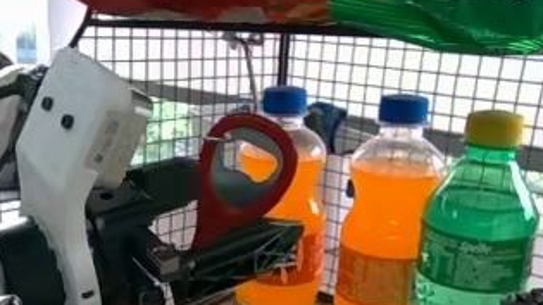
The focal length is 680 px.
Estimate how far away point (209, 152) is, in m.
0.309
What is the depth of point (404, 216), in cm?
38.0
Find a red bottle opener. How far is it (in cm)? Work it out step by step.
Position in the image: (233, 199)
Opposite edges: (241, 224), (252, 114)
Size in pixels = √((252 − 241)² + (224 − 114)²) = 111 px
Actual size ≈ 5.1 cm
Depth = focal length × actual size / size in pixels = 680 × 5.1 / 111 = 31.2 cm
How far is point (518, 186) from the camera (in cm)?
33.6
